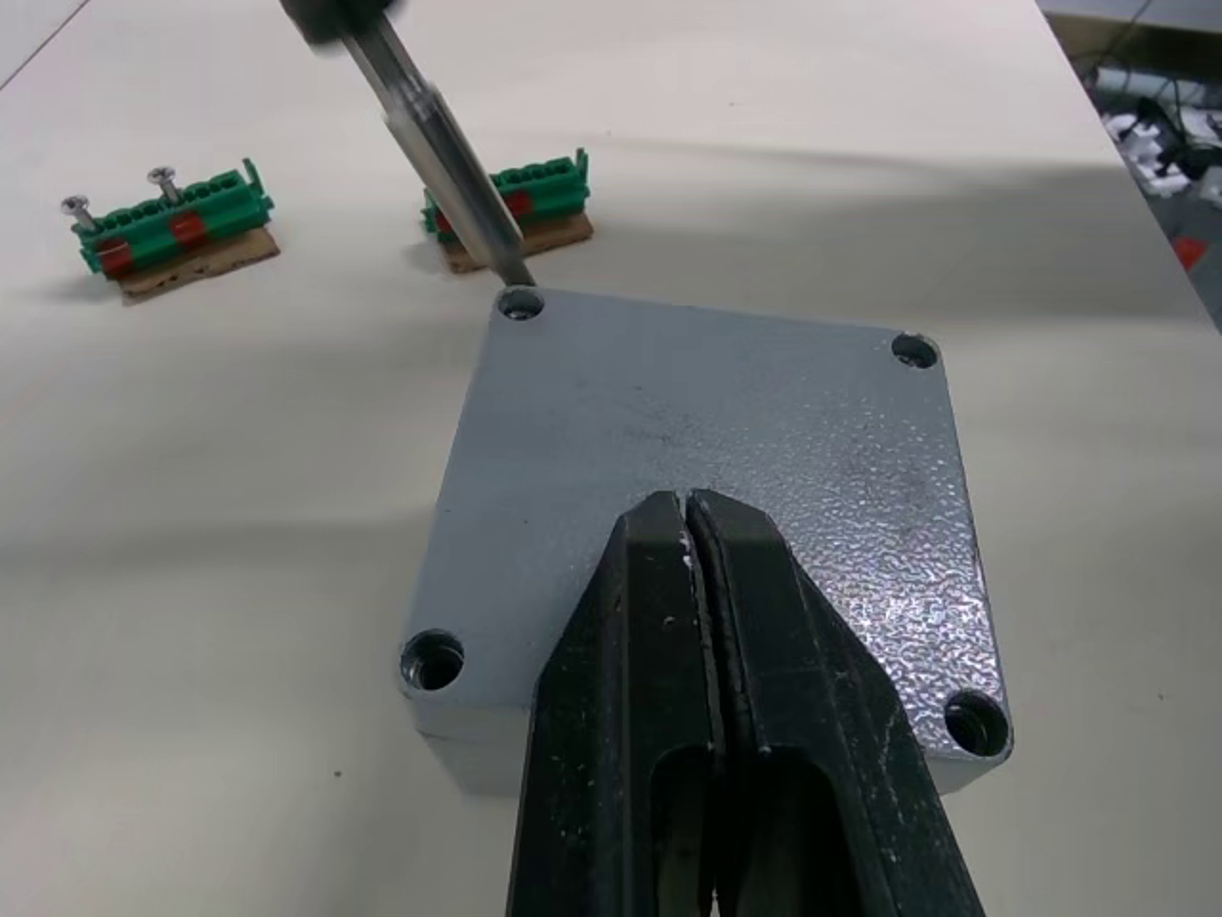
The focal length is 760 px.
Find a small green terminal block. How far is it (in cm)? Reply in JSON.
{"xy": [128, 239], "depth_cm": 19.9}
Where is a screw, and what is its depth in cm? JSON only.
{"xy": [163, 176], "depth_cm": 20.5}
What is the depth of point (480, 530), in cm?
10.2
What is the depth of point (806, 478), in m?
0.109
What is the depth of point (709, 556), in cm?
8.7
